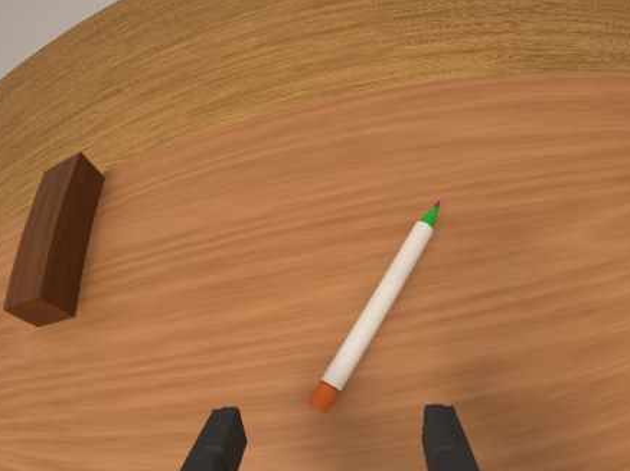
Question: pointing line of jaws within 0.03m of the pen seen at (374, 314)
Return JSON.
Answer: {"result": true}

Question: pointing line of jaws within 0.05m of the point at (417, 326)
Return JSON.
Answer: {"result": true}

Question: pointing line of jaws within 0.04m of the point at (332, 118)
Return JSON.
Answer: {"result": false}

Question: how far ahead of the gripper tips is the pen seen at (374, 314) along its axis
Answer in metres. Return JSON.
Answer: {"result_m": 0.080}

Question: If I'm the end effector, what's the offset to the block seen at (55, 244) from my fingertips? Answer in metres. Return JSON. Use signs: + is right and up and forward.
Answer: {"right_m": -0.210, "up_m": 0.031, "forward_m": 0.123}

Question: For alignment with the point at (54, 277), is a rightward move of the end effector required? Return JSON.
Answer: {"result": false}

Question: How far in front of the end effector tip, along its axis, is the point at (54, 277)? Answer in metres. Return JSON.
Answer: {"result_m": 0.110}

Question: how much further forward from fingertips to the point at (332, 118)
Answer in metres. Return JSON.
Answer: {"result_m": 0.202}

